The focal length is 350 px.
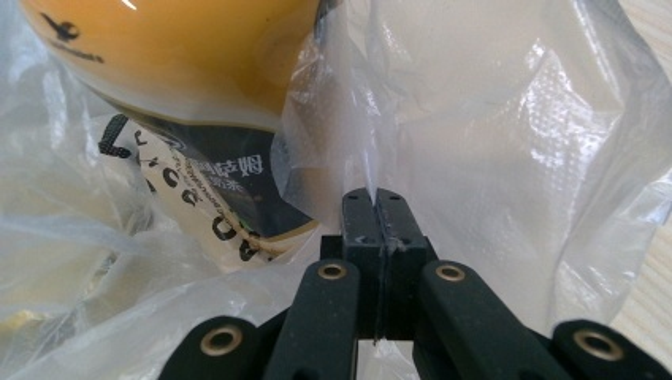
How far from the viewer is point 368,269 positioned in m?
0.076

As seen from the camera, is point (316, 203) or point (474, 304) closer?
point (474, 304)

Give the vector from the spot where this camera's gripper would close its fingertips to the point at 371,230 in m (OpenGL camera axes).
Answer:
(0.000, -0.003, 0.031)

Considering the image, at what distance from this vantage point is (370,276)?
0.076m

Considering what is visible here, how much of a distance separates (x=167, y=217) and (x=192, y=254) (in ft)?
0.079

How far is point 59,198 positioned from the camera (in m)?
0.176

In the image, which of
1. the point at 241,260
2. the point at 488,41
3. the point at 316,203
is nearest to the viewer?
the point at 316,203

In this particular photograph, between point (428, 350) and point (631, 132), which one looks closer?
point (428, 350)

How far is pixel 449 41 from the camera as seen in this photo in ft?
0.703

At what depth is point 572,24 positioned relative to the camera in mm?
208

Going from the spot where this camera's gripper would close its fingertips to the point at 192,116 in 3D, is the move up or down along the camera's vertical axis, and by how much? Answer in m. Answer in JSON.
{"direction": "up", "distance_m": 0.021}

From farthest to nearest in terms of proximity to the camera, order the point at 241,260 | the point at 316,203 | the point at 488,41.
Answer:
the point at 488,41
the point at 241,260
the point at 316,203

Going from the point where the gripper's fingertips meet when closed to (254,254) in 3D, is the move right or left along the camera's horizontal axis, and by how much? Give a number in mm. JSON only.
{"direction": "left", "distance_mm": 44}

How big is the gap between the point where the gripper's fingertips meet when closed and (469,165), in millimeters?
96

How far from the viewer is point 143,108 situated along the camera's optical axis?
65mm

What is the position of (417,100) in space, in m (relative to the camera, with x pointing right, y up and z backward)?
(0.047, 0.052, -0.199)

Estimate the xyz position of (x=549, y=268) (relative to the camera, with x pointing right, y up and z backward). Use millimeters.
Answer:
(101, -37, -162)

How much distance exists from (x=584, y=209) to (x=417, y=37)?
0.136 meters

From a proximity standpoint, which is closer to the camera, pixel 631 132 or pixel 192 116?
pixel 192 116

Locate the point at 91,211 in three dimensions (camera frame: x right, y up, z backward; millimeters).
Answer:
(-125, -11, -175)

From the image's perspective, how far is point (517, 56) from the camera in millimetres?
206

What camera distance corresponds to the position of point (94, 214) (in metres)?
0.174

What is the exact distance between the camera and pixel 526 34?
21.3 centimetres

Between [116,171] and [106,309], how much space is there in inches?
2.76

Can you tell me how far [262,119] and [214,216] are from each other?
11.1 centimetres

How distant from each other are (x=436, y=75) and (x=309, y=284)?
0.580ft

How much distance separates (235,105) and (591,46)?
22.4 centimetres
